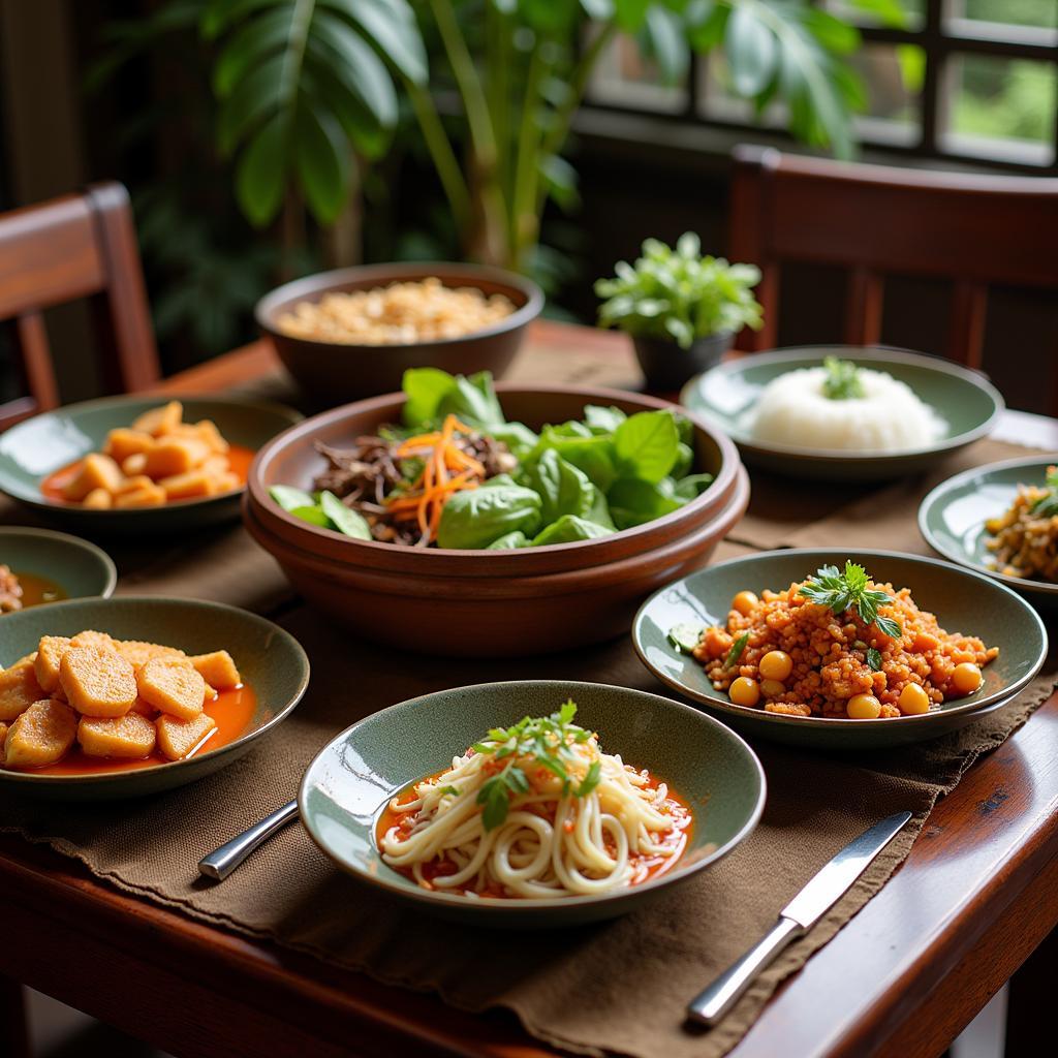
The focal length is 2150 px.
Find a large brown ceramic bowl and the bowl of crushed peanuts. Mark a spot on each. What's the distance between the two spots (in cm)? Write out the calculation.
Large brown ceramic bowl: at (489, 580), depth ≈ 118.3 cm
Bowl of crushed peanuts: at (396, 323), depth ≈ 166.5 cm
Offset in the image plane ≈ 20.3 cm
Depth offset = 166.5 − 118.3 = 48.2 cm
Straight-line distance = √(offset in the image plane² + depth offset²) = √(20.3² + 48.2²) = 52.3 cm
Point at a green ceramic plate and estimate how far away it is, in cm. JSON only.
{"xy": [486, 706], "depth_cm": 110.5}
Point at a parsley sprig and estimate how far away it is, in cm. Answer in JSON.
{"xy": [536, 750], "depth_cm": 98.6}
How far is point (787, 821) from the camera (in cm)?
107.0
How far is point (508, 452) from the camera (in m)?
1.373
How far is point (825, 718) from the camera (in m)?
1.107
